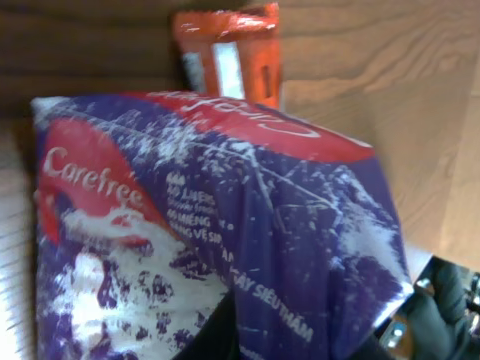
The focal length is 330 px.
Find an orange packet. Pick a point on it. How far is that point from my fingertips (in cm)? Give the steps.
Where the fingertips would meet: pixel (278, 295), depth ~ 9.5 cm
Orange packet: pixel (226, 39), depth ~ 14.2 cm
Ahead = object depth - fingertip depth = 14.2 - 9.5 = 4.7 cm
Right of the fingertips ~ -2.3 cm
Down from the fingertips ~ -9.6 cm
Total distance = sqrt(ahead**2 + right**2 + down**2) = sqrt(4.7**2 + (-2.3)**2 + (-9.6)**2) = 10.9 cm
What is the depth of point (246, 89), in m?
0.147
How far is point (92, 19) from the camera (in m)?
0.114
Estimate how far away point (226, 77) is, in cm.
14.2
